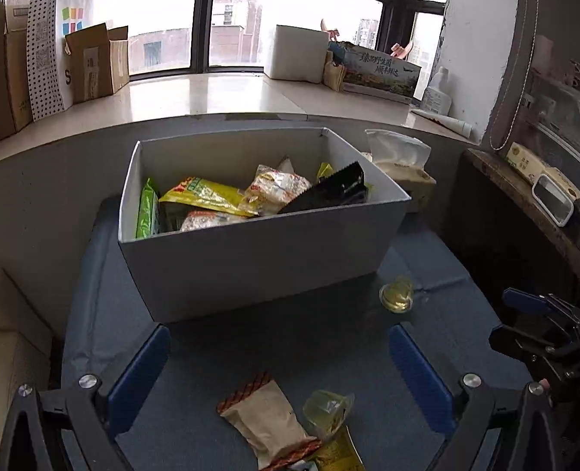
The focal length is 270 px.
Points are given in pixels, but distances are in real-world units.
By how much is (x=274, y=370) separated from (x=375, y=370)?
0.345 ft

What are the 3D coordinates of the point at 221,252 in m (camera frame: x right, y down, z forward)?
(-0.057, 0.014, 0.213)

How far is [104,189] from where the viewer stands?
384 mm

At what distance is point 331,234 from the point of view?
25.4cm

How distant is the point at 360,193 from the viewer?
0.25m

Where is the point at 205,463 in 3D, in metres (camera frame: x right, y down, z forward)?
(-0.069, 0.191, 0.152)

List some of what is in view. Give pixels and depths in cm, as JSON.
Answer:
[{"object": "yellow wrapper", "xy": [340, 462], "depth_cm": 14.5}, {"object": "black packet", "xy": [329, 192], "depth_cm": 25.2}, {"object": "yellow packet", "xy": [209, 196], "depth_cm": 31.3}]

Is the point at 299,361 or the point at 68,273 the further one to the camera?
the point at 68,273

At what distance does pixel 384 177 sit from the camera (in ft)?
1.00

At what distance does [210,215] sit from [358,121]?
13.51 inches

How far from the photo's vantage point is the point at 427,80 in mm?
743

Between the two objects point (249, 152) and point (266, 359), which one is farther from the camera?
point (249, 152)

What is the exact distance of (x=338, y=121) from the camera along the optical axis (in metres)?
0.45

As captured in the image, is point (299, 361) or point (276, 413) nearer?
point (276, 413)

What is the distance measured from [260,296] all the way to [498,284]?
4.180ft

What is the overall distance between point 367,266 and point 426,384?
0.865 feet

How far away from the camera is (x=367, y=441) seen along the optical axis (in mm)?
183

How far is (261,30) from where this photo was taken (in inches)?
29.07
